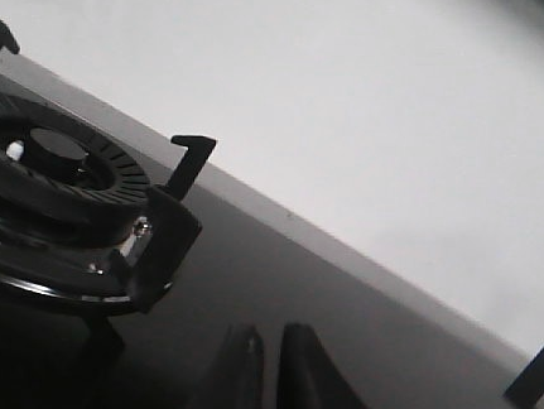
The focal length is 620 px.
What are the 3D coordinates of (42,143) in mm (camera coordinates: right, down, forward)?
(-114, -30, 310)

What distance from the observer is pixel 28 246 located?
0.275 m

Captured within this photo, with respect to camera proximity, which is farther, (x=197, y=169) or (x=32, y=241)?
(x=197, y=169)

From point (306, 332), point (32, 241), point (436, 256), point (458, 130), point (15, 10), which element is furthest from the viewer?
point (436, 256)

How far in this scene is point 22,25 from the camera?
1.826 feet

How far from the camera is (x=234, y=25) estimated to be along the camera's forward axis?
0.561 meters

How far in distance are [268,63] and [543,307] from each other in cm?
38.5

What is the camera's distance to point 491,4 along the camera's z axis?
561 millimetres

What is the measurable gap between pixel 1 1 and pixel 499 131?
47.1 cm

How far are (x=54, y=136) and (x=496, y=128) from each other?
428mm

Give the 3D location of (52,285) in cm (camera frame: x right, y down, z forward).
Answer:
(-9.3, 3.4, 26.6)

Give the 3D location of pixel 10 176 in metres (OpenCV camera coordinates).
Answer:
(-0.114, -0.012, 0.273)

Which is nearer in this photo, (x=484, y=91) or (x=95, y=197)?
(x=95, y=197)

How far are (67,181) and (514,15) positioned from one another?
0.438m

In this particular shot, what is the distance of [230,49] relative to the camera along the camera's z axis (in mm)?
567

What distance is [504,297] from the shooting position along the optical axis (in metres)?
0.656

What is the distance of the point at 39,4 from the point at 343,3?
270 mm

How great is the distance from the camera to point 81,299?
275mm

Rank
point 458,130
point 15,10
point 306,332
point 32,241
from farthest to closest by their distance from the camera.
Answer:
1. point 458,130
2. point 15,10
3. point 32,241
4. point 306,332

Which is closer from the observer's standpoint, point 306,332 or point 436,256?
point 306,332

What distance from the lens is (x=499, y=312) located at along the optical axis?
2.168 ft

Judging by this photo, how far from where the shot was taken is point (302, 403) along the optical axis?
0.084 meters

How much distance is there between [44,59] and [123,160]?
267 mm
